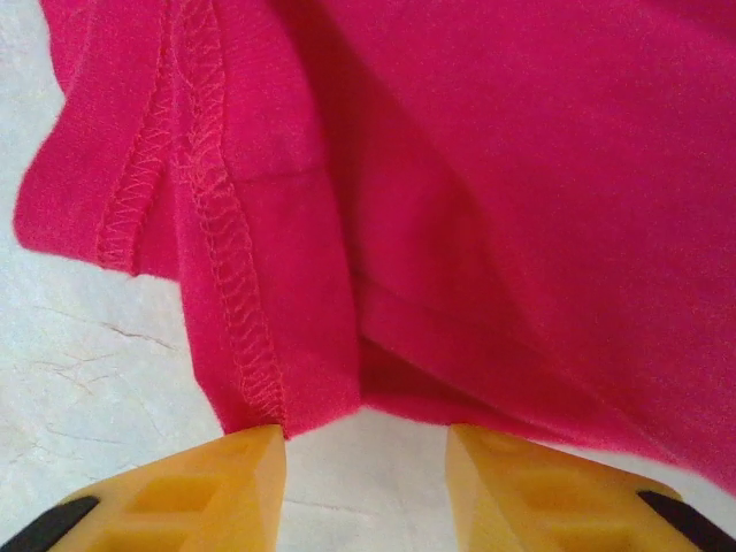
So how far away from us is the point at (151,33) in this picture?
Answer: I'd estimate 8.3 cm.
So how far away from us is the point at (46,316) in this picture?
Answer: I'd estimate 14.6 cm.
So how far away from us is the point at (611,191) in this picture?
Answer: I'd estimate 7.3 cm.
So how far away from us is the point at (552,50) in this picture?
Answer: I'd estimate 6.9 cm.
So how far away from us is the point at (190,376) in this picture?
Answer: I'd estimate 13.3 cm.
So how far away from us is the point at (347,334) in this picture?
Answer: I'd estimate 9.1 cm.
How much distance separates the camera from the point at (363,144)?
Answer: Approximately 8.8 cm.
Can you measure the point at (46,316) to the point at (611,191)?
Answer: Straight line: 16.3 cm.
